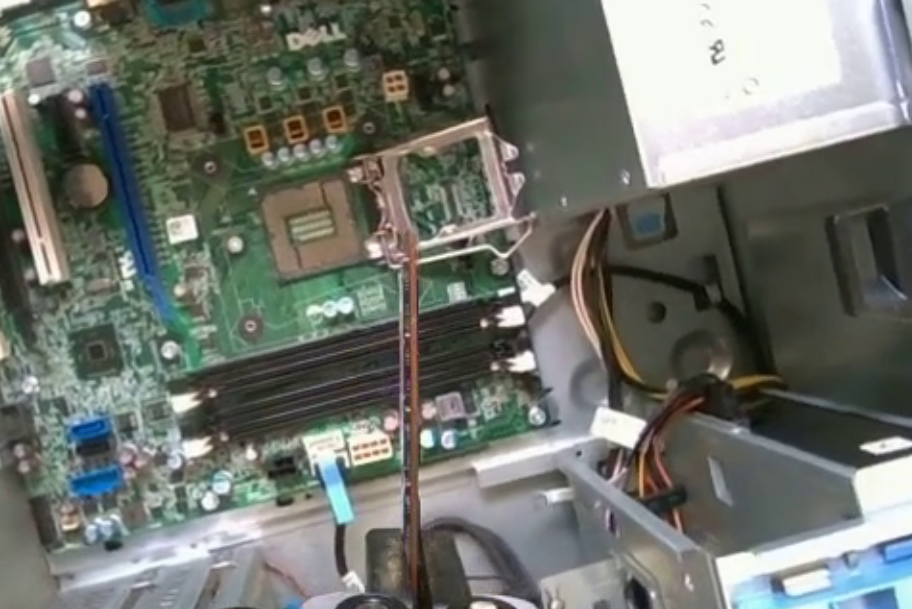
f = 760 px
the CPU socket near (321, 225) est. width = 3.9 centimeters
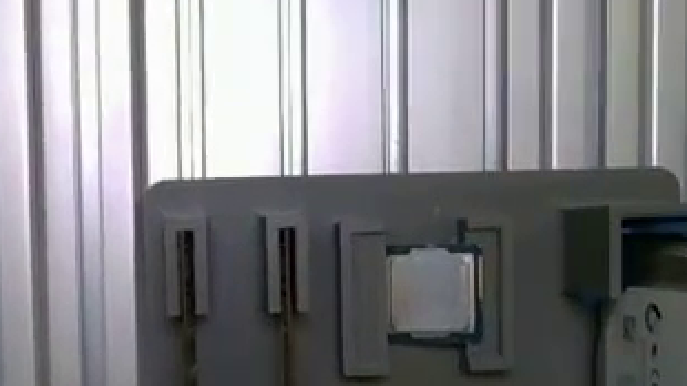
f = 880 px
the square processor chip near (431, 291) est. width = 3.2 centimeters
